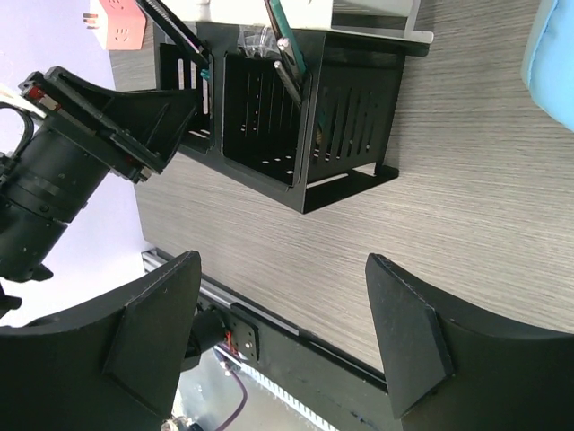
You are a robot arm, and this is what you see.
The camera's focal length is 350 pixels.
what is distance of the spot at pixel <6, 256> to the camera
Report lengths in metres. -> 0.241
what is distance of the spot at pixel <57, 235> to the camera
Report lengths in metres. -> 0.266
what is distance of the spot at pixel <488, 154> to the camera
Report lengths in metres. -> 0.261
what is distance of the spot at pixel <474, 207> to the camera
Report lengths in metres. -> 0.277
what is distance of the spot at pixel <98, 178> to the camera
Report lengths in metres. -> 0.272
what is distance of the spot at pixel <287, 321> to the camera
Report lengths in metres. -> 0.497
